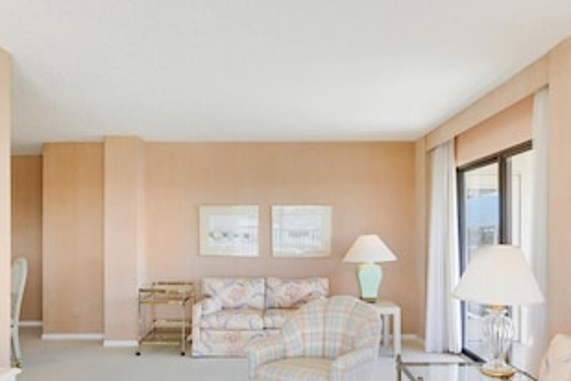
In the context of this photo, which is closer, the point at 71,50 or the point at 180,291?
the point at 71,50

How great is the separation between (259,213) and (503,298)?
158 inches

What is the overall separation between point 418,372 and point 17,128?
15.7 feet

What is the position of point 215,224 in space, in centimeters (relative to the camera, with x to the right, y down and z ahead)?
(-92, 46, 604)

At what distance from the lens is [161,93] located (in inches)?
156

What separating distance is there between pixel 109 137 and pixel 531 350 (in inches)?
194

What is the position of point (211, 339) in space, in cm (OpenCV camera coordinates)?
(-83, 166, 505)

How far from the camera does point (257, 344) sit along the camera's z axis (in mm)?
3195

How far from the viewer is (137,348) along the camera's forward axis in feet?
17.6

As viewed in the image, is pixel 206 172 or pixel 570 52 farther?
pixel 206 172

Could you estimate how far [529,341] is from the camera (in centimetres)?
319

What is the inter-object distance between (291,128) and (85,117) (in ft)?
7.00

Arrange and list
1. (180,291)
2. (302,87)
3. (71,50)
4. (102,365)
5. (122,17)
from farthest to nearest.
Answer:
(180,291) > (102,365) > (302,87) > (71,50) > (122,17)

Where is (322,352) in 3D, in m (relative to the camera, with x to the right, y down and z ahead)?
(0.27, 1.20, 3.35)

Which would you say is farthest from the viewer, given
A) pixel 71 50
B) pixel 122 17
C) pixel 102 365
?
pixel 102 365

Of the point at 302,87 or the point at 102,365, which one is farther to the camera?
the point at 102,365

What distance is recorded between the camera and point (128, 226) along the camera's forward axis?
571 centimetres

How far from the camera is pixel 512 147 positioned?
13.3 feet

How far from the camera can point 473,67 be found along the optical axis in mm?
3370

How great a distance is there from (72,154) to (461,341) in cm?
523

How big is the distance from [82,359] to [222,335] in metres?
1.54

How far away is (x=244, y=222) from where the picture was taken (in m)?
6.04

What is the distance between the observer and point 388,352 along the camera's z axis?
5.22m
